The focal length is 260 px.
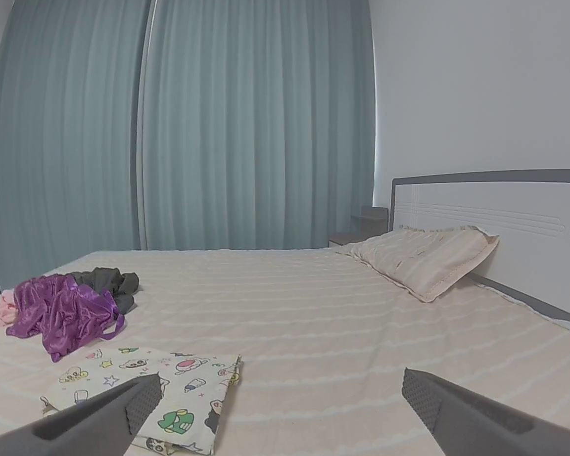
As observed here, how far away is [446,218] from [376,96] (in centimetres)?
121.2

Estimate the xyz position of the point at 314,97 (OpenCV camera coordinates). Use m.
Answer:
(0.224, -0.967, 1.792)

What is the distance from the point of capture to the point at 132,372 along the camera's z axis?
1.132 feet

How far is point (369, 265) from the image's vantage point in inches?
45.27

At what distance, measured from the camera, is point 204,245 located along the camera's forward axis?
1782 millimetres

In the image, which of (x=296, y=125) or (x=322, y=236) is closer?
(x=296, y=125)

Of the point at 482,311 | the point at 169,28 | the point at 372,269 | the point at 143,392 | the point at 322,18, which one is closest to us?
the point at 143,392

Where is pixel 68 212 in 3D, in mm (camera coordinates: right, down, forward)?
(-1642, -149, 1578)

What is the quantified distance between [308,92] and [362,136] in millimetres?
524

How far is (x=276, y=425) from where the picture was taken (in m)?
0.300

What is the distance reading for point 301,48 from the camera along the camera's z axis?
1717 mm

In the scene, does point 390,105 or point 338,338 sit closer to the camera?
point 338,338

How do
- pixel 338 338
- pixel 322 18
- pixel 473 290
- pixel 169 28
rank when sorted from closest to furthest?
pixel 338 338 → pixel 473 290 → pixel 169 28 → pixel 322 18

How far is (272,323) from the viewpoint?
2.034ft

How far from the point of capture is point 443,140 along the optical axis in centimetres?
115.7

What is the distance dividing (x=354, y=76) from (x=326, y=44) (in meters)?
0.325

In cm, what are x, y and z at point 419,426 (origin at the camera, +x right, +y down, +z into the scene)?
(19.7, 27.8, 27.8)

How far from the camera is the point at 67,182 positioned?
155.2cm

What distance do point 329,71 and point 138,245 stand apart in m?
1.919

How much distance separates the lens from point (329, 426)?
295mm

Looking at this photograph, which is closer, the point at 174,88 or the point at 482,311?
the point at 482,311

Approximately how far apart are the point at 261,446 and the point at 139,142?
1.898 metres

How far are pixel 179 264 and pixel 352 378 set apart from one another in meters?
1.012
